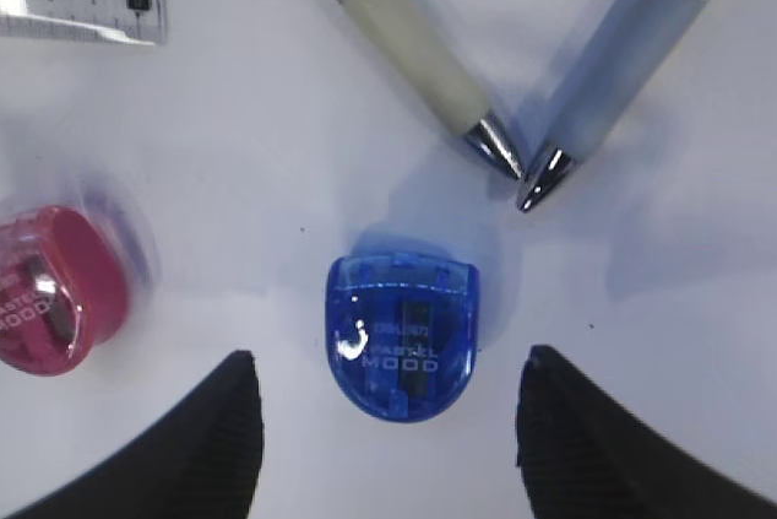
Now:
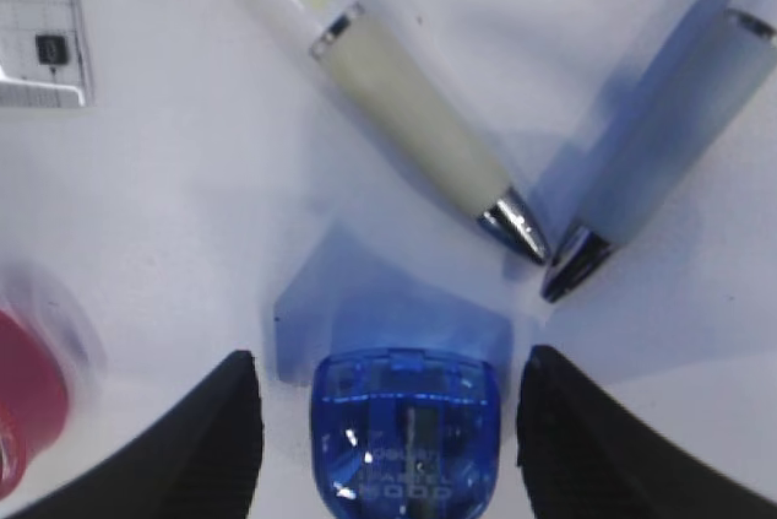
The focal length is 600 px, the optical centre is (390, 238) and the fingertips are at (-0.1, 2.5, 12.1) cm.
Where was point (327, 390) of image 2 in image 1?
[339, 280]
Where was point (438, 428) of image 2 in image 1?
[429, 313]
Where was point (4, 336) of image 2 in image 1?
[81, 231]
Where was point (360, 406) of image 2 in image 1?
[367, 293]
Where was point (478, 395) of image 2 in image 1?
[462, 288]
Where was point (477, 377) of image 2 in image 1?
[462, 274]
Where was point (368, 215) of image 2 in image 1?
[378, 139]
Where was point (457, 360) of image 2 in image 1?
[447, 259]
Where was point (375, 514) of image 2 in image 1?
[376, 389]
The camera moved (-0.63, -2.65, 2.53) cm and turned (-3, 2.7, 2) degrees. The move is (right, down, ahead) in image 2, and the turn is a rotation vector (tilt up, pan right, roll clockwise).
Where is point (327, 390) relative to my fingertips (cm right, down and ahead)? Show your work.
In image 1: (339, 280)
Lens distortion: small
With the camera's turn undone = (339, 280) rotated by (3, -2.7, -2) degrees = (311, 251)
Disparity in y = 251 - 390 = -139 px
Pixels from centre = 251 - 238 = 13 px
Depth = (focal length * move down - pixels from centre * move ahead) / disparity = (600 * (-2.65) - 13 * 2.53) / (-139) = (-1590 - 32.89) / (-139) = -1622.89 / (-139) = 11.7 cm
Right of the camera = (x - centre x) * depth / focal length = (327 - 390) * 11.7 / 600 = -1.2 cm
Down from the camera = (y - centre y) * depth / focal length = (390 - 238) * 11.7 / 600 = 3.0 cm
Offset = (right, down, depth) - fingertips = (-1.2, 3.0, 11.7) - (-0.1, 2.5, 12.1) = (-1.1, 0.5, -0.4) cm
Between the fingers? yes
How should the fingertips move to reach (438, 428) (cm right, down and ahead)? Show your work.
In image 1: (429, 313)
Lens distortion: small
With the camera's turn undone = (429, 313) rotated by (3, -2.7, -2) degrees = (403, 280)
Disparity in y = 280 - 428 = -148 px
Pixels from centre = 280 - 238 = 42 px
Depth = (focal length * move down - pixels from centre * move ahead) / disparity = (600 * (-2.65) - 42 * 2.53) / (-148) = (-1590 - 106.26) / (-148) = -1696.26 / (-148) = 11.5 cm
Right of the camera = (x - centre x) * depth / focal length = (438 - 390) * 11.5 / 600 = 0.9 cm
Down from the camera = (y - centre y) * depth / focal length = (428 - 238) * 11.5 / 600 = 3.6 cm
Offset = (right, down, depth) - fingertips = (0.9, 3.6, 11.5) - (-0.1, 2.5, 12.1) = (1.0, 1.1, -0.6) cm
Between the fingers? yes
